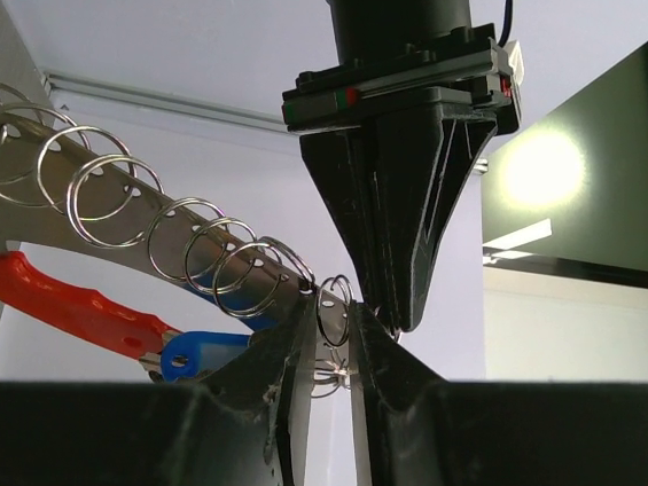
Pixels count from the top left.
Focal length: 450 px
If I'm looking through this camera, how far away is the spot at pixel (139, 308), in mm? About 809 mm
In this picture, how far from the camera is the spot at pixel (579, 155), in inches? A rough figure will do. About 54 in
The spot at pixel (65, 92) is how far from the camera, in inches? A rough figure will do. About 34 in
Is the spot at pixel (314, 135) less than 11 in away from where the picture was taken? Yes
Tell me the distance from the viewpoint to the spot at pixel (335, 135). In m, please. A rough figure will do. About 0.16 m
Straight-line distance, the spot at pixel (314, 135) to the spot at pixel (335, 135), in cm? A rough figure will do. About 1 cm
